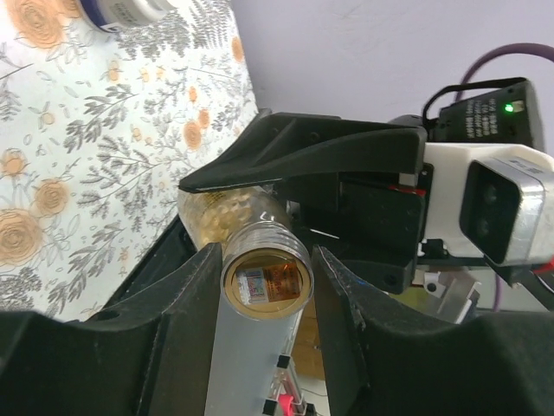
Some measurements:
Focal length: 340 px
Question: Find the depth of the point at x=254, y=143. In meters, please. Digits only.
Answer: 0.207

Question: What's the depth to the point at x=115, y=397? In meters, please. Digits only.
Answer: 0.054

Question: Which is nearer to the camera, would you say: the point at x=418, y=246 or the point at x=121, y=195?
Answer: point at x=418, y=246

Question: How far does the point at x=85, y=283 lie from the point of view of this shot? In meters, please. Digits only.
Answer: 0.308

Question: Say the depth of the point at x=376, y=392. In meters, please. Digits only.
Answer: 0.065

Question: The point at x=254, y=143 and the point at x=121, y=195: distance? In meters, please. Digits only.
Answer: 0.202

Question: How far is the point at x=338, y=374 from me, looking through this camera? In meters, please. Digits only.
Answer: 0.093

Question: How distant is the point at x=418, y=246 from the point at x=376, y=392? In meters, please. Digits only.
Answer: 0.157

